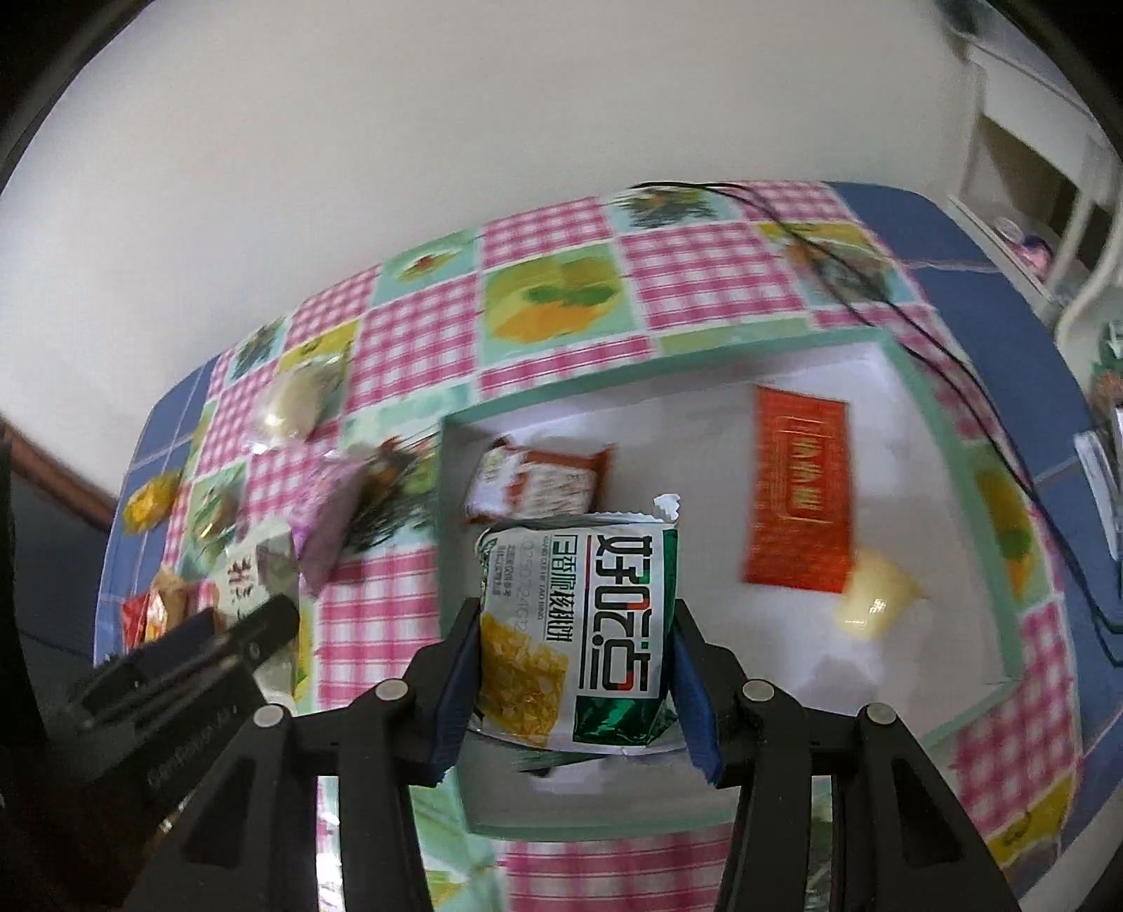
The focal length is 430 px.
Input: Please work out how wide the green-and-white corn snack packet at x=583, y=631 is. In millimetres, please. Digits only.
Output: 48
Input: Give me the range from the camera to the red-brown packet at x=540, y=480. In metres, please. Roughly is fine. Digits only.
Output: 0.22
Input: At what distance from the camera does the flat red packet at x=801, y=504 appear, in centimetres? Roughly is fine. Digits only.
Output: 20
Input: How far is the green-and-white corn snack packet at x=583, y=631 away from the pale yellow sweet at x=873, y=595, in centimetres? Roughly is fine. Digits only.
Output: 14
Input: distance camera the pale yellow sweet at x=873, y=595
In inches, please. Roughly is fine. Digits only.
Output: 6
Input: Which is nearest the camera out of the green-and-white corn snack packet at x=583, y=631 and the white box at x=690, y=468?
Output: green-and-white corn snack packet
